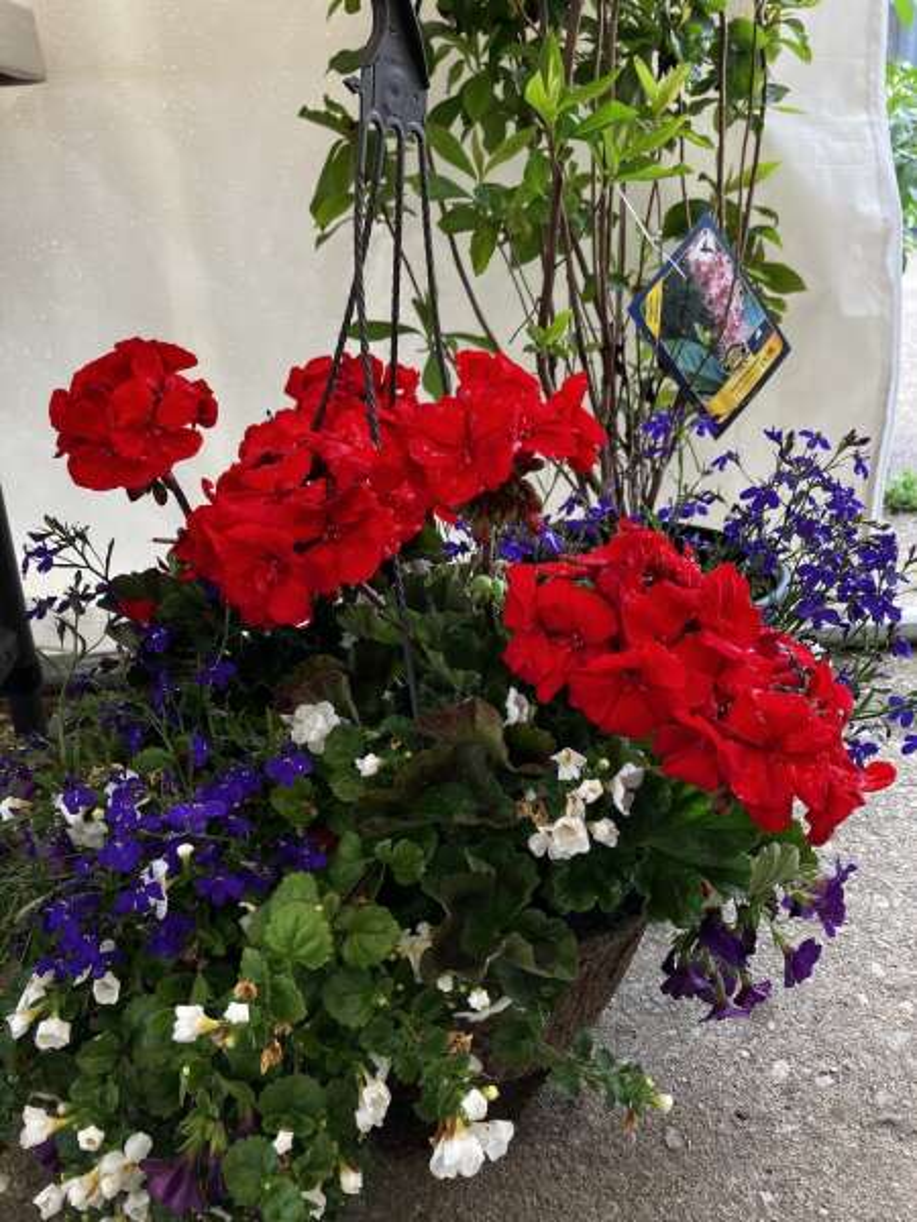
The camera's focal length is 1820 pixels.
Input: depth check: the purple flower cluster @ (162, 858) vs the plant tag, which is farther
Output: the plant tag
